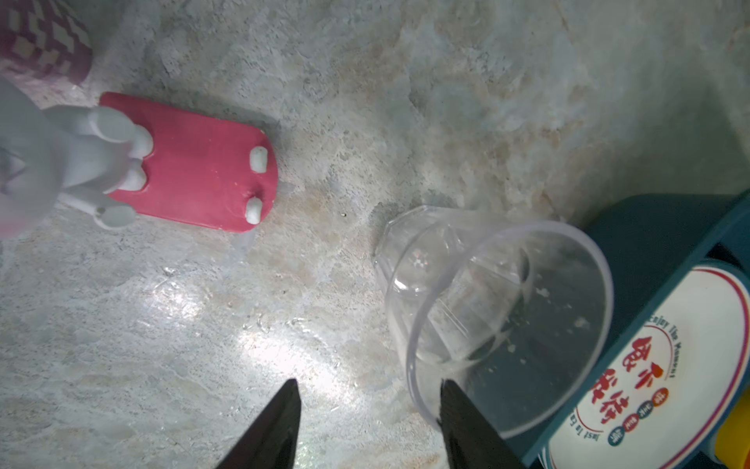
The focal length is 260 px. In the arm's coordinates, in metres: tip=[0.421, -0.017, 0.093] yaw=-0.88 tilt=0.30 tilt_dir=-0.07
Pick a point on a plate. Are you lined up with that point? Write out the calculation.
Plate: pixel (657, 401)
Spot straight below the gripper: (339, 292)
Offset right in the picture ≈ 0.273 m
Offset up in the picture ≈ -0.110 m
Picture right, in the arm's axes = (cos(yaw), sin(yaw)) = (cos(-0.88), sin(-0.88)) = (0.637, -0.771)
Picture up, in the arm's axes = (-sin(yaw), cos(yaw)) = (0.771, 0.637)
Move = offset right * picture right + offset up * picture up = 0.273 * (0.637, -0.771) + (-0.110) * (0.771, 0.637) = (0.089, -0.281) m
Goal = tip + move = (0.421, -0.017) + (0.089, -0.281) = (0.510, -0.298) m
Length of the move = sqrt(0.089^2 + (-0.281)^2) = 0.295 m
Lined up (within 0.02 m)? 0.295 >= 0.02, so no
